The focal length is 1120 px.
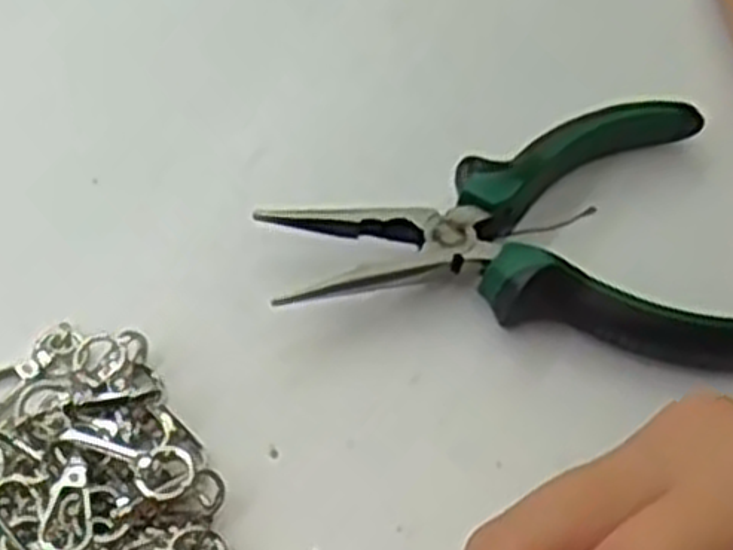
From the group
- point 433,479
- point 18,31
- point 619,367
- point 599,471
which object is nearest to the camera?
point 599,471

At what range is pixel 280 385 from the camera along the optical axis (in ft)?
1.055

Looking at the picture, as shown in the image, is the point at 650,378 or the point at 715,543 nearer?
the point at 715,543

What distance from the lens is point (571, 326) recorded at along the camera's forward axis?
0.340 m

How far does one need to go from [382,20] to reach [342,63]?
2.7 centimetres

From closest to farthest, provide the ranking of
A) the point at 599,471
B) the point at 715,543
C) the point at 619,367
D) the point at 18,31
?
the point at 715,543 < the point at 599,471 < the point at 619,367 < the point at 18,31

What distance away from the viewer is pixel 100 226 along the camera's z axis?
34.0 centimetres

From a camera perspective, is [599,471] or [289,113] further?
[289,113]

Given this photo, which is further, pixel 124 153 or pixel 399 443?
pixel 124 153

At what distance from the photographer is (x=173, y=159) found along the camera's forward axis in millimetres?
363

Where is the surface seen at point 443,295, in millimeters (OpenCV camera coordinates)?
(23, 6, 346)

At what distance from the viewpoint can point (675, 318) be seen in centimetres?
33.6

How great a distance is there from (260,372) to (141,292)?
0.146 ft

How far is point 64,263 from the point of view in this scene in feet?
1.079

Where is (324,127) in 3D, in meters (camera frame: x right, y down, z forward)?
(-0.014, -0.050, 0.377)

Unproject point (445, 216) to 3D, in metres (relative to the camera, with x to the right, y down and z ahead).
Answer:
(0.024, -0.018, 0.349)

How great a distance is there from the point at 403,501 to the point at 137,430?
0.245 feet

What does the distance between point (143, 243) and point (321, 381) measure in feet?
0.234

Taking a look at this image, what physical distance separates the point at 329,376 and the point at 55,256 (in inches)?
3.54

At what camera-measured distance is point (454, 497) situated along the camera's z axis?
0.308 meters

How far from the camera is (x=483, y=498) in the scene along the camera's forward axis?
0.310m

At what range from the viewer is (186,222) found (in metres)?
0.348

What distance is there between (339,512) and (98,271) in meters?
0.103
